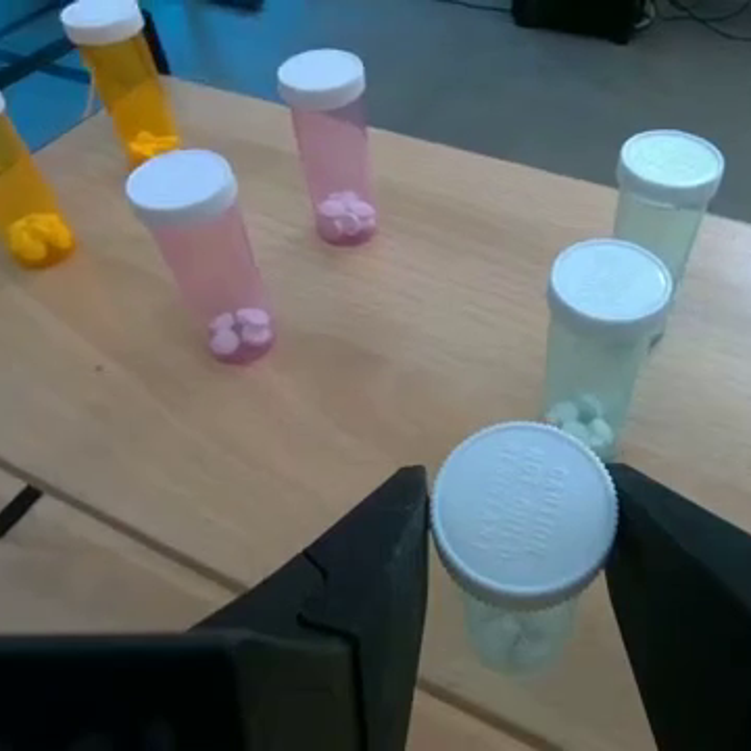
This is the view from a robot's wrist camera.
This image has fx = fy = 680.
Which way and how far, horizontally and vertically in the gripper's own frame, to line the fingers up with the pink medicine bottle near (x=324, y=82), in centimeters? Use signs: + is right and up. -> -5.2, 6.7
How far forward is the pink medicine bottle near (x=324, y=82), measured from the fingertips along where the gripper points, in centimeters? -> 12.4
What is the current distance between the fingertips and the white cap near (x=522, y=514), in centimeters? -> 1.7
